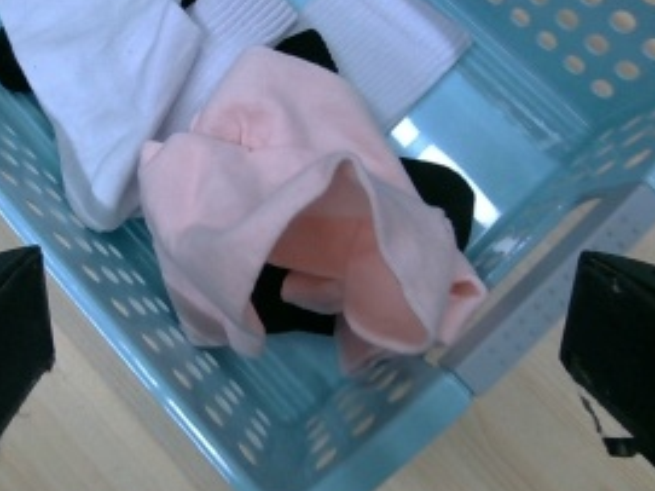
Q: Is pixel (375, 417) further away from the camera than pixel (578, 397)? Return a boolean.
A: False
Q: What's the range from the camera to pixel (288, 39)? (Unit: cm) Reply in plain English.
A: From where the picture was taken, pixel (288, 39) is about 22.9 cm away.
Q: Give the pixel coordinates of the basket. (Use "NOT_FOUND" if it's out of view.)
A: (267, 451)
